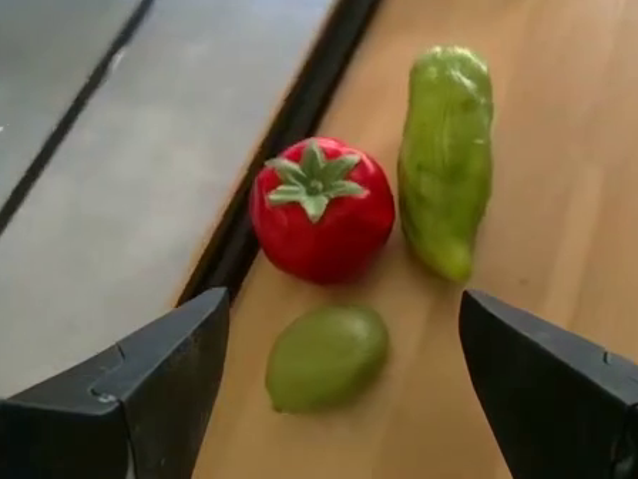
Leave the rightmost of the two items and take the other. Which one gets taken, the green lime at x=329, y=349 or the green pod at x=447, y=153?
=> The green lime
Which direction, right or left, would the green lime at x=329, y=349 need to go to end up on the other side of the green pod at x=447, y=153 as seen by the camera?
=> Right
